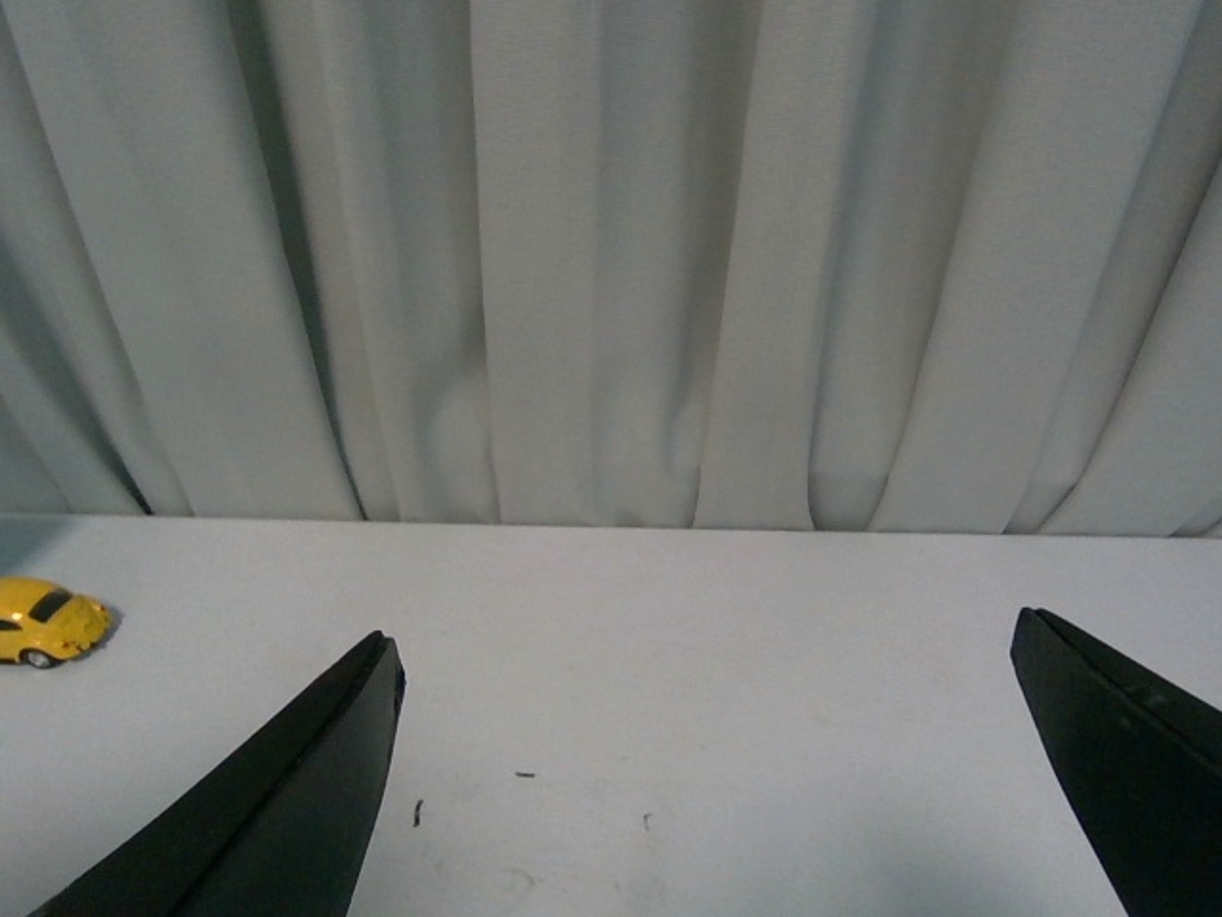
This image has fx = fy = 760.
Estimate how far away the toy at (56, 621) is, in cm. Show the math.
True size ≈ 4.6 cm
Edges: (56, 585), (56, 663)
Apparent size = 663 − 585 = 78 px
Distance = focal length × true size ÷ apparent size = 760 × 4.6 ÷ 78 = 44.8 cm
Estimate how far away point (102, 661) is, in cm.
45.5
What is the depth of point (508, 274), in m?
0.431
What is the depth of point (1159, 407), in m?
0.472
